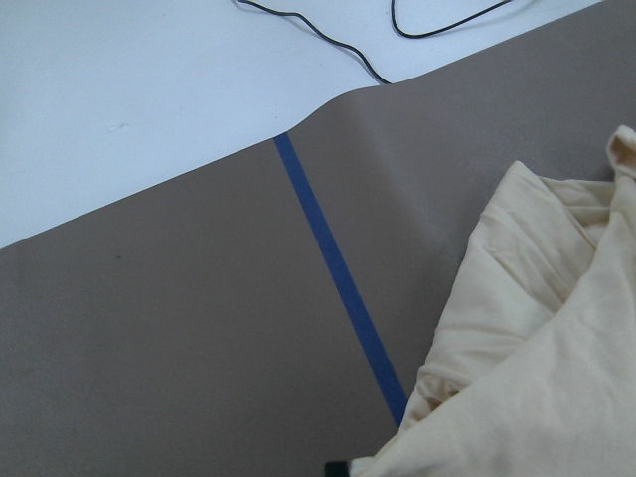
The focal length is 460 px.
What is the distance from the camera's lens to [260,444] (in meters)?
0.22

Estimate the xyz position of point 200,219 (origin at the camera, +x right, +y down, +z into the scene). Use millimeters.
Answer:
(-75, -14, 294)

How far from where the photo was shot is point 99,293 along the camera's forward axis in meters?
0.28

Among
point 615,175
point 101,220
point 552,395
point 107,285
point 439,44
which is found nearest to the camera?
point 552,395

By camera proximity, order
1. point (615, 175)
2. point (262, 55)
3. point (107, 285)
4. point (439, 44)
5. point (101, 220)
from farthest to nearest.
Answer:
point (262, 55), point (439, 44), point (101, 220), point (107, 285), point (615, 175)

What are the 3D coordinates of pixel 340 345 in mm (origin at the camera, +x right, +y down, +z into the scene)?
(11, 54, 239)

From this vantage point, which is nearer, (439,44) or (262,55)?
(439,44)

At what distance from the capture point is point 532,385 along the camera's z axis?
0.595 feet

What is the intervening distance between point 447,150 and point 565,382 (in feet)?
0.50

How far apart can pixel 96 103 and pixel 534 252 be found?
49.1 centimetres

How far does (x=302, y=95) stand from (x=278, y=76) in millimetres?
43

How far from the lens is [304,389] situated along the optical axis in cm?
23.3

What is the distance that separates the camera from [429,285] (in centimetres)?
24.6

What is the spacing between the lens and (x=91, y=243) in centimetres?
30.0

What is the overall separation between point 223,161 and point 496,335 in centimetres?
20.2

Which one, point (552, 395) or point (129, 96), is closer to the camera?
point (552, 395)

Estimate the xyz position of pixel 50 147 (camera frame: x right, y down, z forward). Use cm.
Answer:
(-29.3, -10.2, 50.4)

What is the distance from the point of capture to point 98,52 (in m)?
0.57

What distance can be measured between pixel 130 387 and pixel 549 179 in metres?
0.26

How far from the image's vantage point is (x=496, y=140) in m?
0.28

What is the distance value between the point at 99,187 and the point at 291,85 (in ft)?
0.72

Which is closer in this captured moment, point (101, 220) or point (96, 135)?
point (101, 220)

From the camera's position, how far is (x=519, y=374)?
0.18 meters
